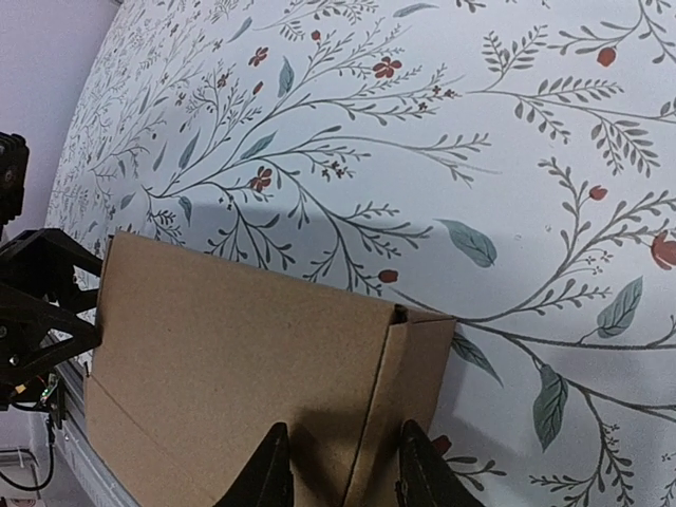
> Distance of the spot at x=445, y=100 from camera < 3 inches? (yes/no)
No.
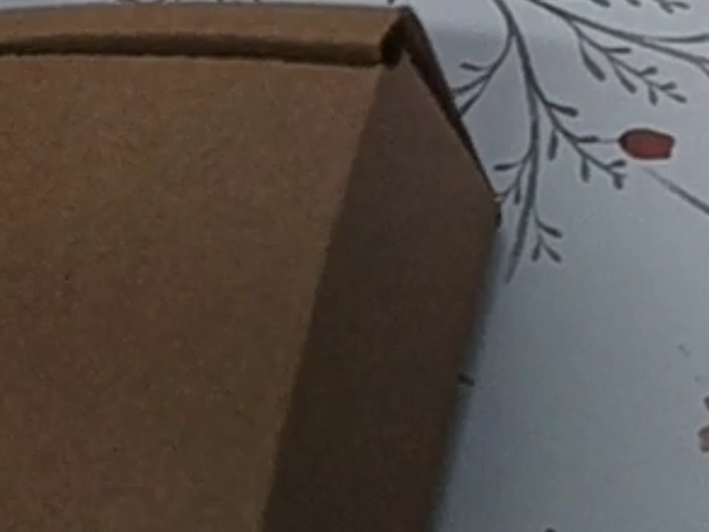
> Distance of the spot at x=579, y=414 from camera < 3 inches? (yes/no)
No.
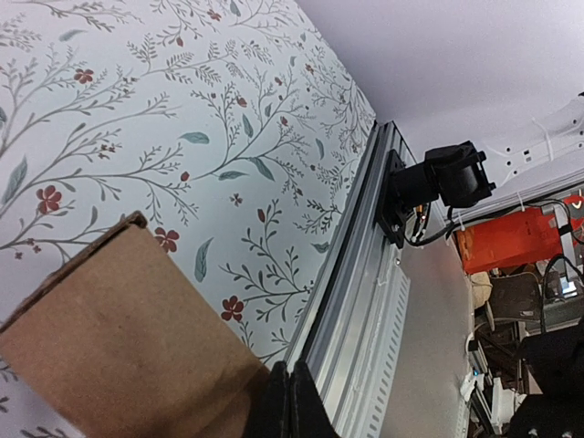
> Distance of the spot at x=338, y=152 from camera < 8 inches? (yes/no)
No.
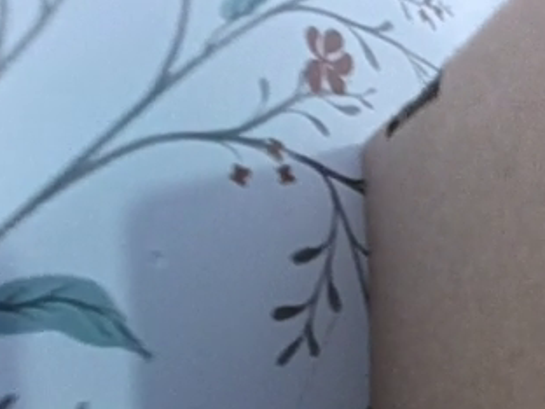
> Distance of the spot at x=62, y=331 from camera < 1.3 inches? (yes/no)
No.
